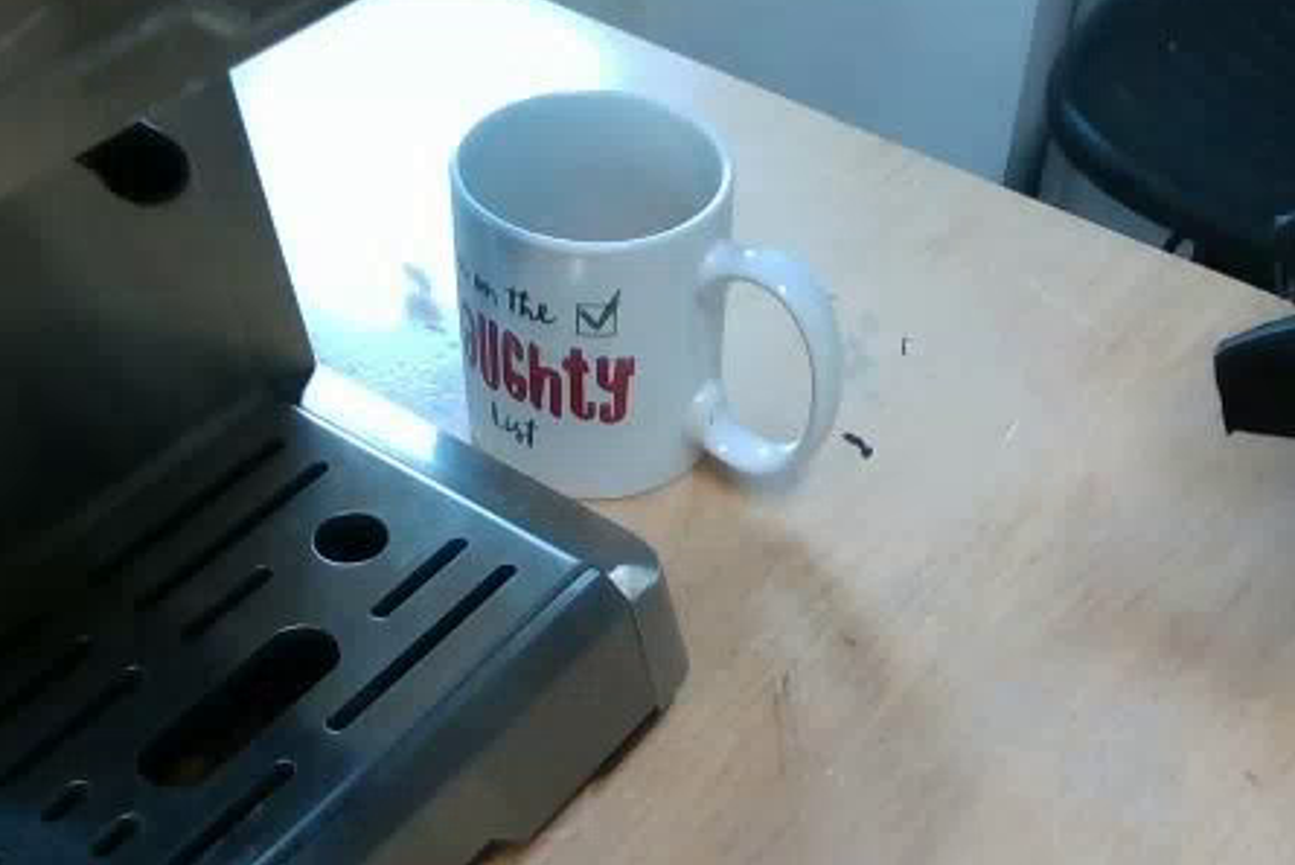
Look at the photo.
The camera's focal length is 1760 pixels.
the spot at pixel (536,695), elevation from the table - 52 millimeters.
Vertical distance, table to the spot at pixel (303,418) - 57 millimeters.
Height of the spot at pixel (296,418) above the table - 57 millimeters.
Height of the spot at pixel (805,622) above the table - 0 millimeters.
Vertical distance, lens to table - 369 millimeters.
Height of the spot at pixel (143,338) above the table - 96 millimeters.
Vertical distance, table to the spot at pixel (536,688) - 53 millimeters.
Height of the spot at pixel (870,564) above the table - 0 millimeters.
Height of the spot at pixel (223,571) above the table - 57 millimeters.
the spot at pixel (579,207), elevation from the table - 61 millimeters.
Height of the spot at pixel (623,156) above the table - 77 millimeters.
